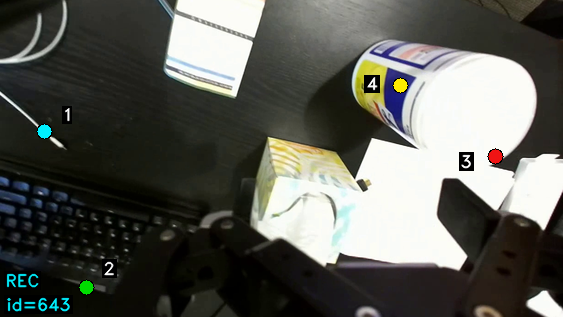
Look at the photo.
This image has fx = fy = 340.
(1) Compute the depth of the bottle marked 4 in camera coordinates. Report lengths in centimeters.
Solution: 34.1 centimeters
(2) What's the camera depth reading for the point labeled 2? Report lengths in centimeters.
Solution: 52.5 centimeters
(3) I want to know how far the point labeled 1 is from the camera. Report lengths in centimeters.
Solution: 45.7 centimeters
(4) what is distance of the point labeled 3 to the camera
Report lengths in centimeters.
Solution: 31.3 centimeters
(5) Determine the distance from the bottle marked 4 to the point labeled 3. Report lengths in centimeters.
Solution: 11.1 centimeters
